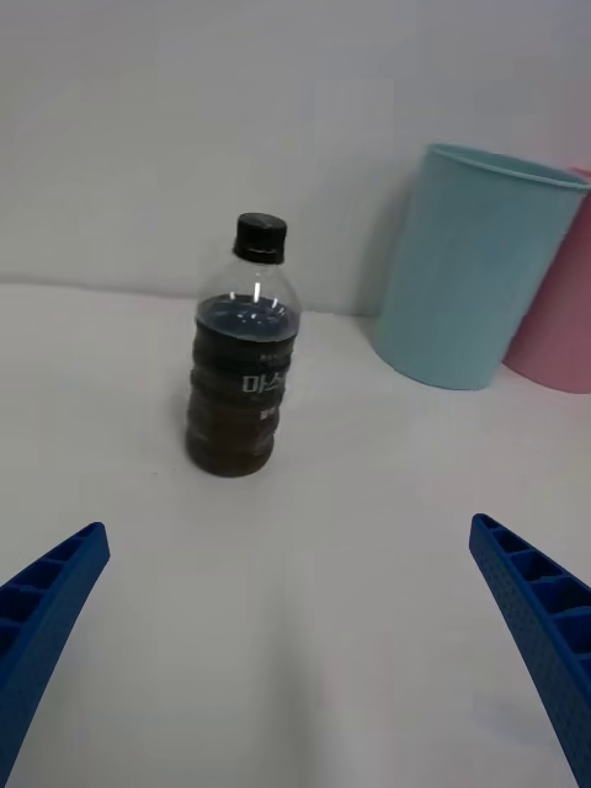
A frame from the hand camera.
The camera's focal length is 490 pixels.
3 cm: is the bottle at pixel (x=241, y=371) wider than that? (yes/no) yes
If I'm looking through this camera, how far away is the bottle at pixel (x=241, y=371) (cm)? 30.5 cm
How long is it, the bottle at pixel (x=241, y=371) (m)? 0.182 m
